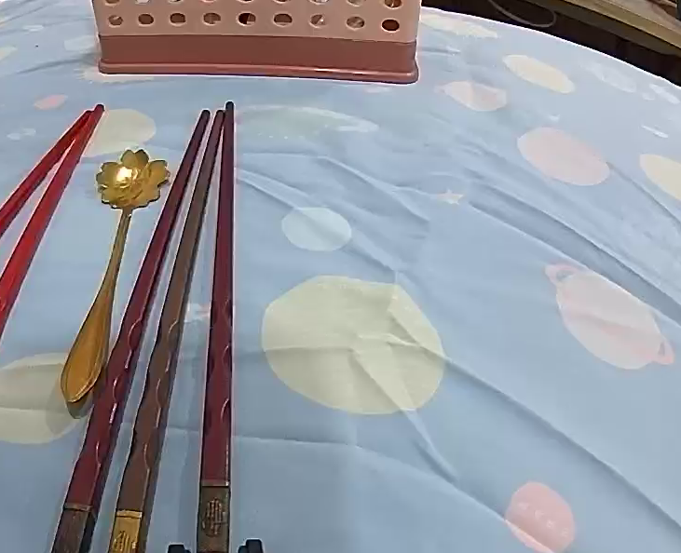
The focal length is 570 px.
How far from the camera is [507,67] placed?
0.35 m

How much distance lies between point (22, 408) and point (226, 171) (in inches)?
4.88

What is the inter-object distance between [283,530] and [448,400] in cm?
5.8

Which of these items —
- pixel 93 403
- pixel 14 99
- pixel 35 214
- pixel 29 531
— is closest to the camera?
pixel 29 531

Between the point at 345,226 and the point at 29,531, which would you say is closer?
the point at 29,531

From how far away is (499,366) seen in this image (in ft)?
0.54

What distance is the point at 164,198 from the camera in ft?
0.69

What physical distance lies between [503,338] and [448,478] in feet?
0.17

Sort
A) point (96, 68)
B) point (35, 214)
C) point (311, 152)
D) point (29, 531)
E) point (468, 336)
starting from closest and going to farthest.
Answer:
point (29, 531) → point (468, 336) → point (35, 214) → point (311, 152) → point (96, 68)

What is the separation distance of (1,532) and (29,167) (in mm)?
171

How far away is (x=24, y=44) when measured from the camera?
1.184ft

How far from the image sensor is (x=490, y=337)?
172 millimetres

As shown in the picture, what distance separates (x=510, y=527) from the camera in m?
0.13

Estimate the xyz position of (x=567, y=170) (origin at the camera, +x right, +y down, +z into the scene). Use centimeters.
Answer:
(10.9, -5.5, 25.9)

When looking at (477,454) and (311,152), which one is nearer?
(477,454)

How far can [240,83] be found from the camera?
0.29 m

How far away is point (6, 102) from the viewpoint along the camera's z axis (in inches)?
11.05

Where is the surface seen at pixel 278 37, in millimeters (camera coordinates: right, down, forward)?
(-27, -133, 298)

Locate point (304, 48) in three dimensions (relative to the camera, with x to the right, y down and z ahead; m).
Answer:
(-0.014, -0.127, 0.303)

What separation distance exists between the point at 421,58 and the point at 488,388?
0.825 ft

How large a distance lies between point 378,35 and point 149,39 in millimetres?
126

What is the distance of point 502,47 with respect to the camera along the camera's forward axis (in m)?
0.39

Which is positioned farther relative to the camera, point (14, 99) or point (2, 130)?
point (14, 99)
